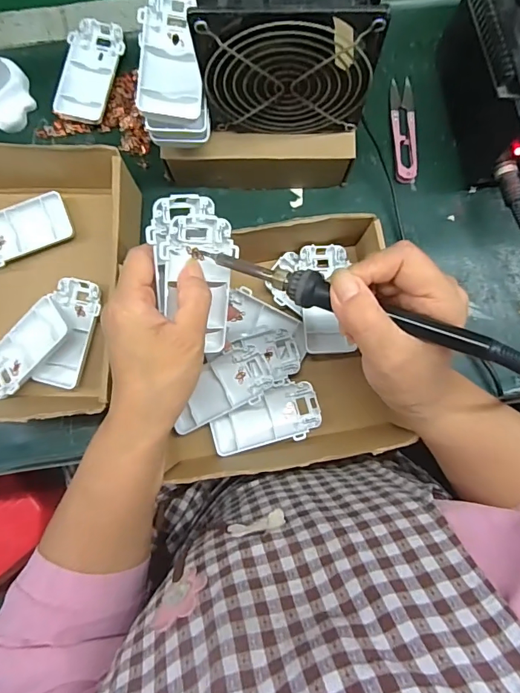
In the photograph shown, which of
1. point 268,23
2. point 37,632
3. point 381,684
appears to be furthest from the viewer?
point 37,632

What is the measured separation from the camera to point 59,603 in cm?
30.7

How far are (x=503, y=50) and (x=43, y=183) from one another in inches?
15.33

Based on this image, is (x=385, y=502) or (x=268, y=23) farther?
(x=385, y=502)

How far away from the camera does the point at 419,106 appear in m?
0.433

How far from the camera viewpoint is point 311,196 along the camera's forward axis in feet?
1.396

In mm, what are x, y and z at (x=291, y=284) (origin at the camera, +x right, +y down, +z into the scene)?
(19, -37, 270)

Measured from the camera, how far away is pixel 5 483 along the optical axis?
65.7 cm

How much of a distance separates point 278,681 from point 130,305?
21.8cm

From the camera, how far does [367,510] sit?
31.2 centimetres

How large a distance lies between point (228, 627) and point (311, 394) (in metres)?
0.201

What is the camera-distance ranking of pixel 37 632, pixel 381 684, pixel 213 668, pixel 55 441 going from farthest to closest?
pixel 55 441
pixel 37 632
pixel 213 668
pixel 381 684

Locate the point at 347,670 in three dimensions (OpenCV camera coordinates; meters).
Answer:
(0.042, 0.153, 0.211)

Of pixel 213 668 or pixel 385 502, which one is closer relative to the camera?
pixel 213 668

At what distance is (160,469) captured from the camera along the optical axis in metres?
0.320

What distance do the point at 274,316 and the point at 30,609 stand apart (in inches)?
11.27

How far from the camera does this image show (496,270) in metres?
0.417

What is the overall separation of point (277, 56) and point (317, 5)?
0.039 meters

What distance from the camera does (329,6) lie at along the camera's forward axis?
26.2 centimetres

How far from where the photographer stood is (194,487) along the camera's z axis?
510 millimetres

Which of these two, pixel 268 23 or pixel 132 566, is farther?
pixel 132 566

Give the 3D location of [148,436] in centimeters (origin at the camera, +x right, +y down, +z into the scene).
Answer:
(-7.2, 5.8, 28.7)

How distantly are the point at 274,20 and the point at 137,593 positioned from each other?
39.8cm
